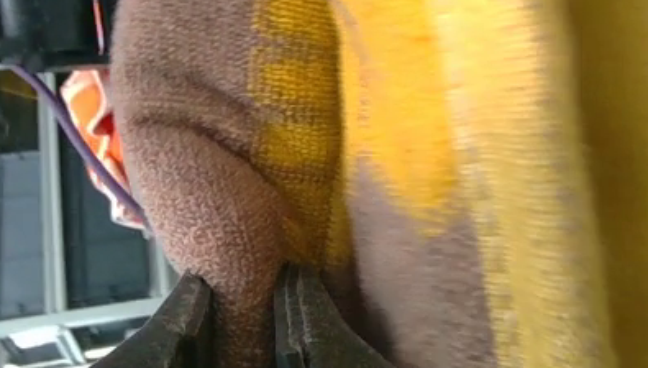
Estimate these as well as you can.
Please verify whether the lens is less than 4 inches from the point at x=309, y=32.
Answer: No.
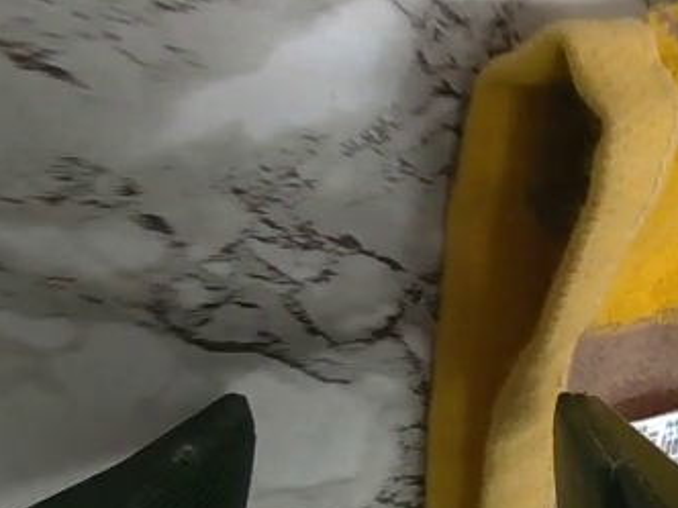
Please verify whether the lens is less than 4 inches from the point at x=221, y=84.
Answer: No.
